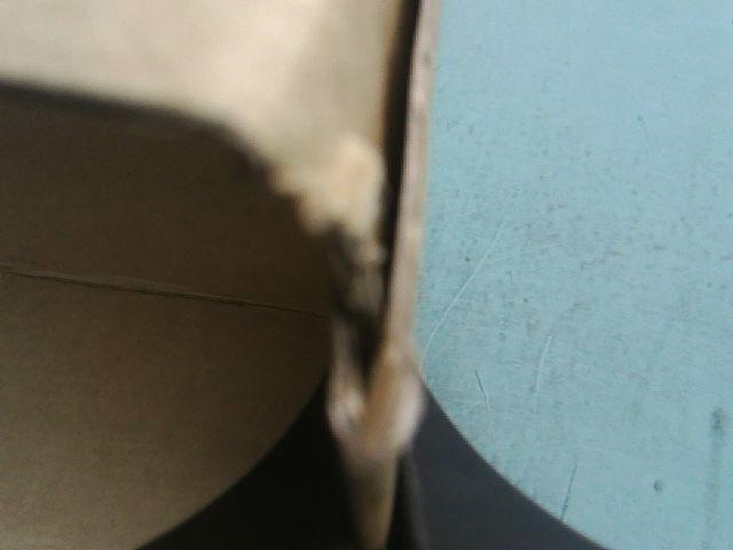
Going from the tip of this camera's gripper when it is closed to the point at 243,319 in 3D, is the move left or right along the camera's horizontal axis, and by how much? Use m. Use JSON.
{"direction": "left", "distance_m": 0.049}

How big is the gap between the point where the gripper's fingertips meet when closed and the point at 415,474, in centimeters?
4.6

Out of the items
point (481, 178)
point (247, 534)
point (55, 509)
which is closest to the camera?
point (247, 534)

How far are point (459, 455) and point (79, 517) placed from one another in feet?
0.577

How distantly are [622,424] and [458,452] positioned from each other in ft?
0.586

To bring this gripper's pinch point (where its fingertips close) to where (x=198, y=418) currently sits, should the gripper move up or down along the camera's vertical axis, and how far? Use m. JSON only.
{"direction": "down", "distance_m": 0.031}

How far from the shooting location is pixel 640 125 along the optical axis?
28.6 cm

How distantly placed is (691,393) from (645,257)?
6.1cm

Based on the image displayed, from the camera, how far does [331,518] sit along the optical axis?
0.065m

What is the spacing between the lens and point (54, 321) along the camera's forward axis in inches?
8.67

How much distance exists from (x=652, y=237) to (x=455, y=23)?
0.155 meters

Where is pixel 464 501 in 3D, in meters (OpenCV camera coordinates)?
(0.012, 0.031, 0.070)

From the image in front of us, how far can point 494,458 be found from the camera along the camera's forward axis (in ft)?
0.749

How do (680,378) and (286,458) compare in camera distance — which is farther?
(680,378)

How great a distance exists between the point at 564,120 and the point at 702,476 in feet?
0.558

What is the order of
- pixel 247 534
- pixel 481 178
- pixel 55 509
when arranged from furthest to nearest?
pixel 481 178 → pixel 55 509 → pixel 247 534

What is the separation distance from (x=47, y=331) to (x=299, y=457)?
0.585 ft

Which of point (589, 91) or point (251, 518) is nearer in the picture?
point (251, 518)

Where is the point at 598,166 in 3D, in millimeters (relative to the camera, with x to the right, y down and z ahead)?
(114, -40, 278)

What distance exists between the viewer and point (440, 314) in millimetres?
252

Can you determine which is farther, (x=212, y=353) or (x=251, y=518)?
(x=212, y=353)

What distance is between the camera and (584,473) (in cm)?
22.5

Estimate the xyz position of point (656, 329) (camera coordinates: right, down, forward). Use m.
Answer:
(0.126, 0.035, 0.246)

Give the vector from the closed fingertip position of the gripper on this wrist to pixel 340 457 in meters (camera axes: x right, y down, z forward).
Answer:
(-0.005, -0.002, -0.041)

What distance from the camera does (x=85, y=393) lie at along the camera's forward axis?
0.213m

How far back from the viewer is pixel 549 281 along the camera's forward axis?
0.256 meters

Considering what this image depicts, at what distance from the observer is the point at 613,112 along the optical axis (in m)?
0.290
